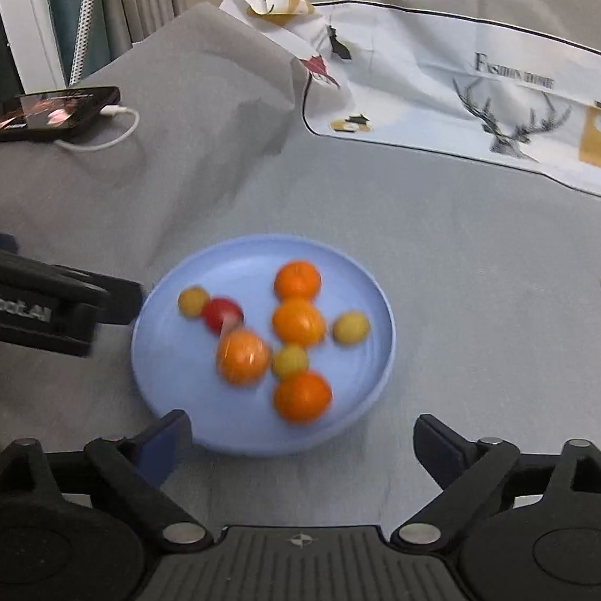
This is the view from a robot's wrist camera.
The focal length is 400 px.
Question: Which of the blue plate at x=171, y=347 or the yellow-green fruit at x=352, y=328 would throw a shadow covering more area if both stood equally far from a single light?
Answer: the blue plate

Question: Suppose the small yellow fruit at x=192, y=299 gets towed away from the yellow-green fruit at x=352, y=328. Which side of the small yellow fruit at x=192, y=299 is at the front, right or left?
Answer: left

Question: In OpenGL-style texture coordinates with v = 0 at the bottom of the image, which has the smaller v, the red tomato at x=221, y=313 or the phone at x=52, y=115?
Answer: the red tomato

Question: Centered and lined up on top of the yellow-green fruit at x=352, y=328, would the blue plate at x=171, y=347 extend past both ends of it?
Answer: yes

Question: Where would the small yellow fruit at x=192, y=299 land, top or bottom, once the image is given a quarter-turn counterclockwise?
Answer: bottom

